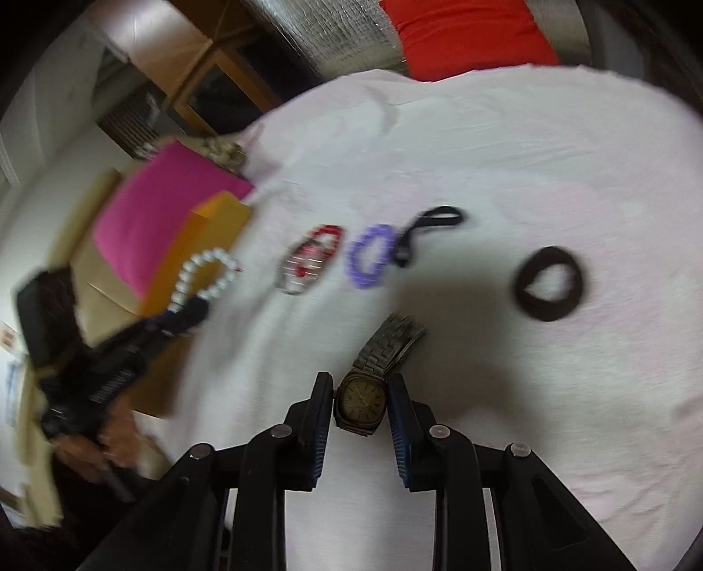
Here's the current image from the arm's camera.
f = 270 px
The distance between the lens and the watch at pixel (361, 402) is 11.5 cm.
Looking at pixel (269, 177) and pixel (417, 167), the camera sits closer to pixel (417, 167).
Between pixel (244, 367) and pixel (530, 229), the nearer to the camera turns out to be pixel (530, 229).
